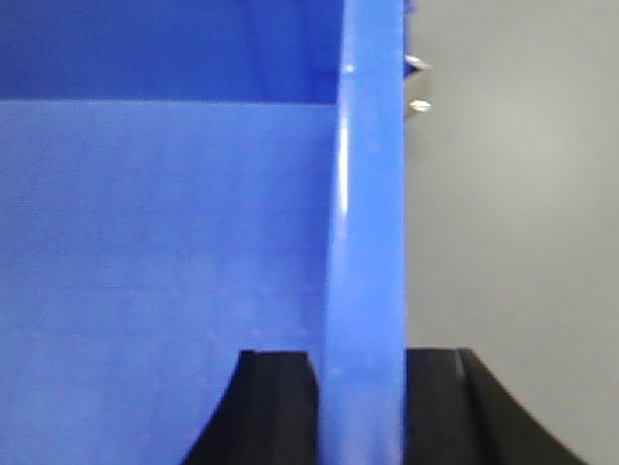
Quick one: depth of the spot at (367, 75)?
1) 9.3 inches
2) 6.3 inches
2)
The spot at (215, 443) is how far from the camera?
1) 5.3 inches
2) 3.7 inches
2)
Report the point-to-point distance between the spot at (367, 99) and the spot at (215, 443).
1) 2.0 inches
2) 3.6 inches
3) 1.1 inches
2)
How far are the spot at (191, 364) and the spot at (367, 75) from each other?
1) 6.6 inches
2) 10.0 inches
1)
